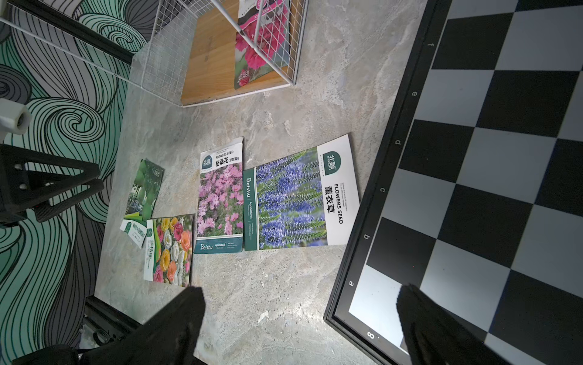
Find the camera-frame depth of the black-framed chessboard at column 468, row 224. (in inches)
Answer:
5.6 inches
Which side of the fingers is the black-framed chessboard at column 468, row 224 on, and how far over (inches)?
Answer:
right 4.7 inches
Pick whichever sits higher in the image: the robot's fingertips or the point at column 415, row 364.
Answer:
the robot's fingertips
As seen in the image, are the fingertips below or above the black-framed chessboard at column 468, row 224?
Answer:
below
